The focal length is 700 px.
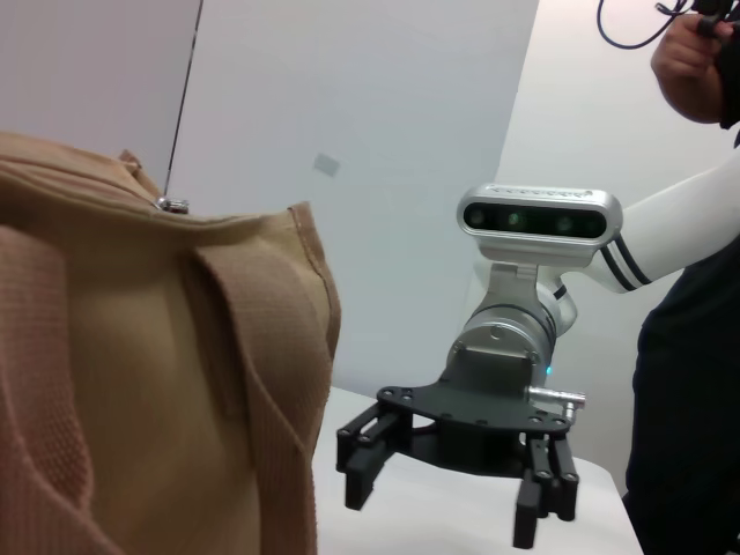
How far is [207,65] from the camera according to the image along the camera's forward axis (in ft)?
3.209

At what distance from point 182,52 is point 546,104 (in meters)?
1.011

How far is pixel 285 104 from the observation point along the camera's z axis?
0.973m

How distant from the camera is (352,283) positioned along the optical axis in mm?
984

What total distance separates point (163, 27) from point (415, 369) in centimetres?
55.5

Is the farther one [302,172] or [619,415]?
[619,415]

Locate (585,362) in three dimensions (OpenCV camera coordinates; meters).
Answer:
(0.541, 0.199, 1.717)

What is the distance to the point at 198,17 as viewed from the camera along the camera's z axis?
976 millimetres

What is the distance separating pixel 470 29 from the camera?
926mm

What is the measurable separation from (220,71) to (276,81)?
8.1 cm

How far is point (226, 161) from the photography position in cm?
99.3

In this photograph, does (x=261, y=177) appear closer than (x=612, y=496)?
No

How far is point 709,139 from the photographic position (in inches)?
65.15

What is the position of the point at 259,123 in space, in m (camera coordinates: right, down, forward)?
(-0.143, -0.219, 0.981)

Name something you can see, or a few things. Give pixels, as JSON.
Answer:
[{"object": "bag", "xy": [152, 383]}, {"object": "person", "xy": [694, 348]}]

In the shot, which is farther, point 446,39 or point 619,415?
point 619,415

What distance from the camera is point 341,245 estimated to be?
0.982m

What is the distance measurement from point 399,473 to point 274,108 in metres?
0.550
